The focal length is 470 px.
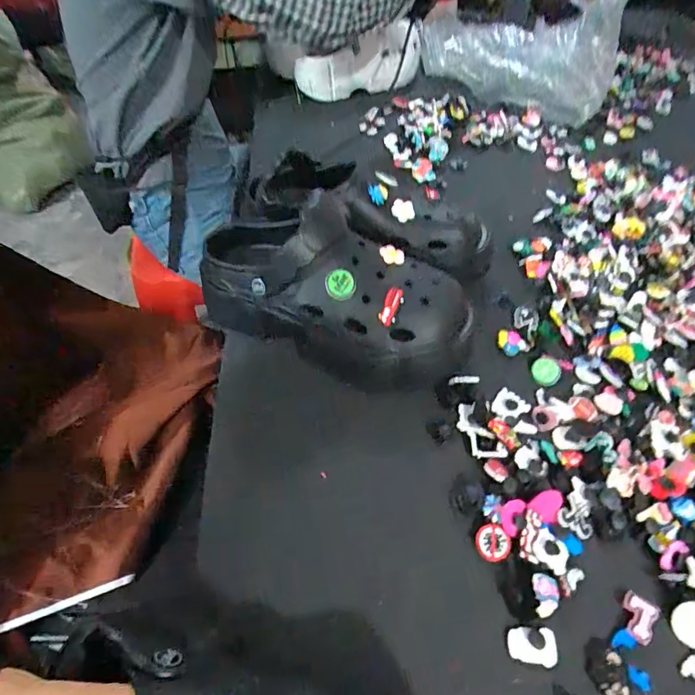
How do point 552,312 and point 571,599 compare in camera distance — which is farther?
point 552,312

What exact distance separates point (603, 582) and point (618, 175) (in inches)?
21.87

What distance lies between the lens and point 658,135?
738mm

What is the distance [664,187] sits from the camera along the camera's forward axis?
59.7cm

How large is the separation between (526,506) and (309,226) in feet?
0.931

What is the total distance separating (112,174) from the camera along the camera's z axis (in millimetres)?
856

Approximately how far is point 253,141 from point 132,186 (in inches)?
12.78

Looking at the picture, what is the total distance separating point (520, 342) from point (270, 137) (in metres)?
0.785

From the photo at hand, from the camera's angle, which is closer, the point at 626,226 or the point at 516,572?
the point at 516,572

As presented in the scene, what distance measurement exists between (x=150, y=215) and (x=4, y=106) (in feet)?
4.700

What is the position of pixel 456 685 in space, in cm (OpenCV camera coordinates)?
(6.9, 21.6, 29.9)

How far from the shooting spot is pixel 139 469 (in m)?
0.736

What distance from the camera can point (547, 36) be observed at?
0.816 metres

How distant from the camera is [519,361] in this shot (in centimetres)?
46.2

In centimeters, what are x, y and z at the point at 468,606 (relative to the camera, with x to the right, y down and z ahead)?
(8.4, 17.9, 32.2)

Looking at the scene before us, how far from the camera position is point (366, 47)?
792mm

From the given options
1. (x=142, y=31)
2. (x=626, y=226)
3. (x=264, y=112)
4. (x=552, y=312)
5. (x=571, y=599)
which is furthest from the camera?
(x=264, y=112)

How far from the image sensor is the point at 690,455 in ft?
1.266

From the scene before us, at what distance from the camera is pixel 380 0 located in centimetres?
63.7

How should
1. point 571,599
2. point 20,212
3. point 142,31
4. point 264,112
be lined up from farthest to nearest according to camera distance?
point 20,212
point 264,112
point 142,31
point 571,599

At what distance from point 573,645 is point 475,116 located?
74.3 cm

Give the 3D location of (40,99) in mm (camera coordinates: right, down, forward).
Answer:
(-1125, -907, 1707)

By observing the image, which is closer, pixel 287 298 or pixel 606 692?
pixel 606 692
